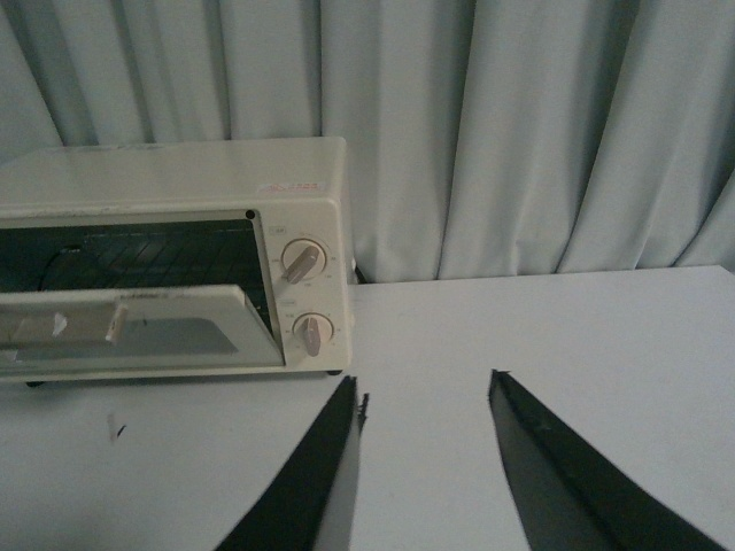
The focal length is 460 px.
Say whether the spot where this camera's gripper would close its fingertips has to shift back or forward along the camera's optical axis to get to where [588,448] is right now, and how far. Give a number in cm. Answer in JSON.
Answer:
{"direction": "back", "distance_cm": 2.7}

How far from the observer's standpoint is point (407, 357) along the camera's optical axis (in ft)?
1.61

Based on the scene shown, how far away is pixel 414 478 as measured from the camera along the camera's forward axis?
1.198ft

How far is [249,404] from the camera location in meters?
0.43

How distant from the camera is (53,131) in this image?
52.0 cm

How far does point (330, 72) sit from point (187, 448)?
386 millimetres

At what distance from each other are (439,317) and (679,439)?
0.859 ft

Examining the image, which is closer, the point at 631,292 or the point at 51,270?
the point at 51,270

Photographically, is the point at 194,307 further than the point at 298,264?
No

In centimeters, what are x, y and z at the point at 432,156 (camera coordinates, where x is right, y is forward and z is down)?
(7.4, 52.5, -14.3)

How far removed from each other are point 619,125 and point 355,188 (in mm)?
297

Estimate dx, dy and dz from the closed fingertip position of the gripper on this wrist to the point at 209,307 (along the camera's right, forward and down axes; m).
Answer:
(-0.120, 0.224, -0.004)

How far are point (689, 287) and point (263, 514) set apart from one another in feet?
2.26

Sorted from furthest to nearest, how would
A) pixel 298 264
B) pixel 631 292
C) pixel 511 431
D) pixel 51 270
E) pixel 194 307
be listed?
pixel 631 292, pixel 51 270, pixel 298 264, pixel 194 307, pixel 511 431

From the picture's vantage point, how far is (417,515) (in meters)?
0.34

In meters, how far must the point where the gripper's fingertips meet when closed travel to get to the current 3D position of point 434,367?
0.39

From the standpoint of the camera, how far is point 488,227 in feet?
1.88

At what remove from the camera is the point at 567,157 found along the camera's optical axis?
1.731 ft

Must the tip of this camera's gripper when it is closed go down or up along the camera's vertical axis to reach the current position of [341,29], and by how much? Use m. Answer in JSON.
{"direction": "up", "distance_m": 0.268}

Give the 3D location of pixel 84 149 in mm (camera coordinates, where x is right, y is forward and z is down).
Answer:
(-320, 512, -148)

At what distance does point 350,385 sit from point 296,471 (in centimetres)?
2.5

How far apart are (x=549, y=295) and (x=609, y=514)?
0.56m

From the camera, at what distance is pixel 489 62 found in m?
0.45

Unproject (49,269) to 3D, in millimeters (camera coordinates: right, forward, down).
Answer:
(-315, 449, -12)

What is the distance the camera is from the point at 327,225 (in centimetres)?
37.0

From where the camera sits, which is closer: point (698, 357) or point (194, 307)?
point (194, 307)

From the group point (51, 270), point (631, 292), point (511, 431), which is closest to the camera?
point (511, 431)
